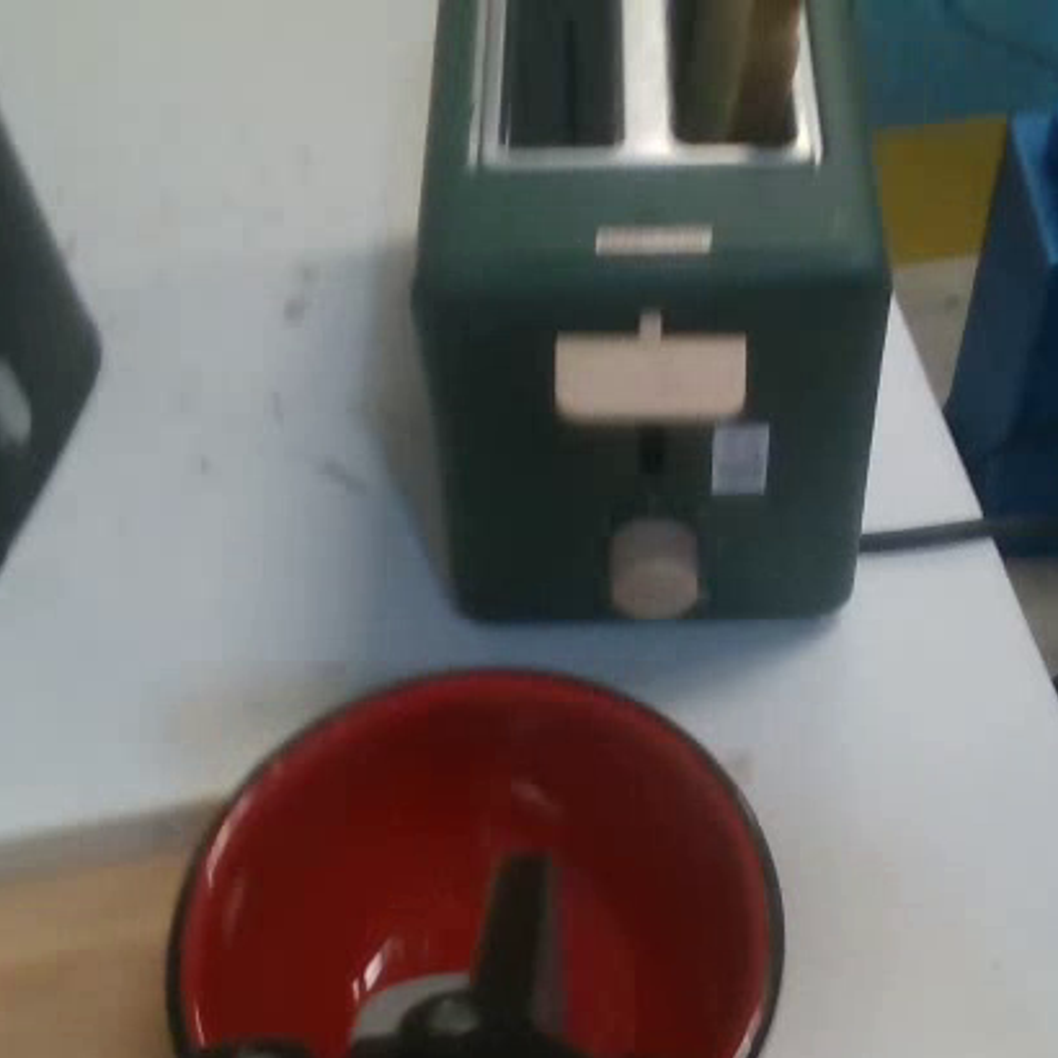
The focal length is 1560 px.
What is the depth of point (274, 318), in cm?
62.0
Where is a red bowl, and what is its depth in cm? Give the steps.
Position in the image: (339, 888)
Opposite edges: (200, 853), (777, 893)
Size in pixels = sqrt((777 - 200)**2 + (893 - 853)**2) = 578 px
Actual size ~ 15.4 cm
Distance = focal length * actual size / size in pixels = 1560 * 15.4 / 578 = 41.6 cm
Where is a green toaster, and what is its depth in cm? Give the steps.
Position in the image: (654, 308)
Opposite edges: (416, 310), (886, 310)
Size in pixels = 886 - 416 = 470 px
Actual size ~ 12.3 cm
Distance = focal length * actual size / size in pixels = 1560 * 12.3 / 470 = 40.8 cm
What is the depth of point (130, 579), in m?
0.54
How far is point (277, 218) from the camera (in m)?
0.66
